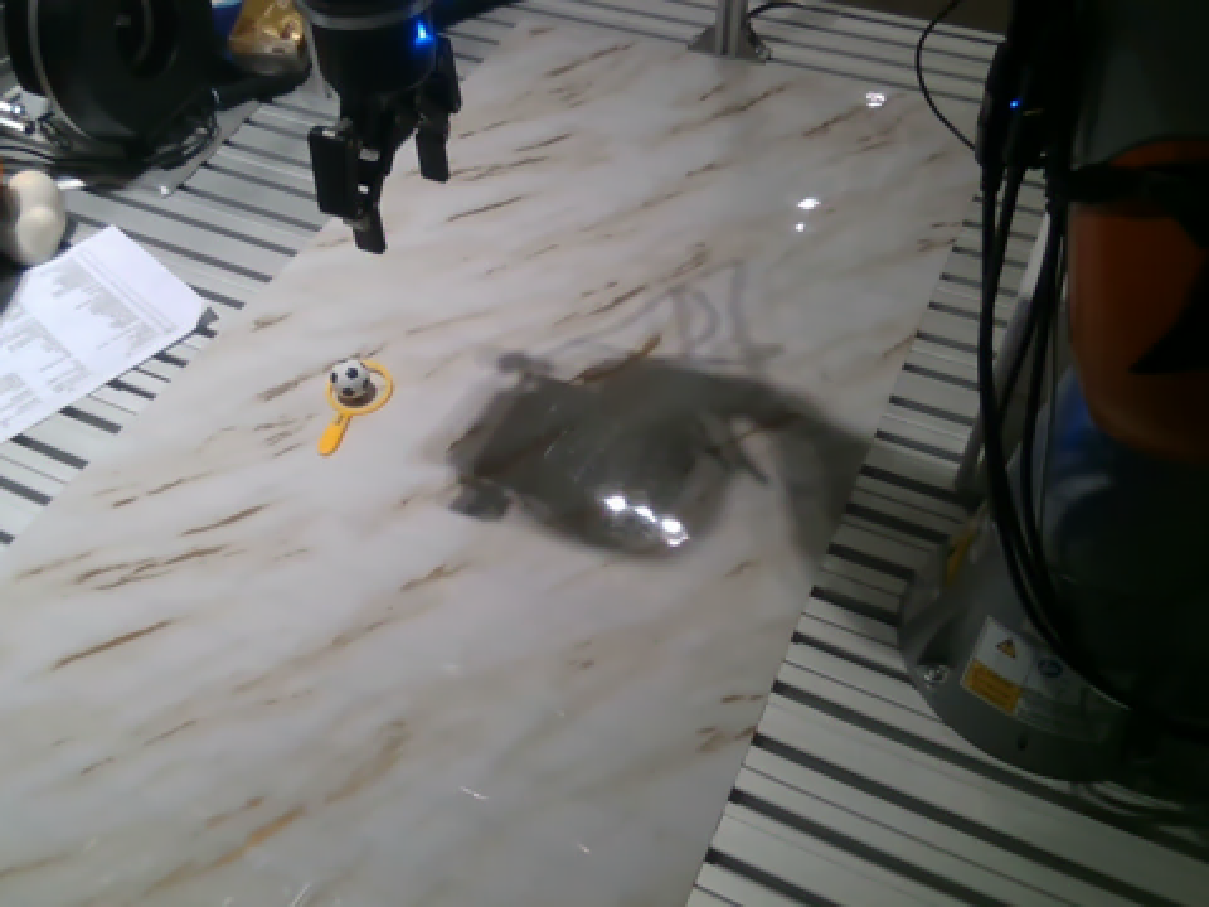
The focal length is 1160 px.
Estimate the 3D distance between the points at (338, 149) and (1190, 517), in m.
0.547
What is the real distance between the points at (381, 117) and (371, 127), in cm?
1.2
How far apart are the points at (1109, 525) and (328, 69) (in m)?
0.542
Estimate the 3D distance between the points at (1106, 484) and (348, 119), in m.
0.511
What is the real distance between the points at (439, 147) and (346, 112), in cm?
10.8
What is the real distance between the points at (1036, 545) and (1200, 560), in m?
0.085
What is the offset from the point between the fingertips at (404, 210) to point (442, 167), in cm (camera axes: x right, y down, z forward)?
2.6, -3.4, 1.4
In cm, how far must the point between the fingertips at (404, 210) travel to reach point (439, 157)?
4.8
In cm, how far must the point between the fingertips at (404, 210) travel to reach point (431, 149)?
5.0
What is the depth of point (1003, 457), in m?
0.714
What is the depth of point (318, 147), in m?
0.732
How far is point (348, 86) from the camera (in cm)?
72.8
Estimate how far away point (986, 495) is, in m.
0.723
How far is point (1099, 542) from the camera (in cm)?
66.1
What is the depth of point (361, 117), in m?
0.740
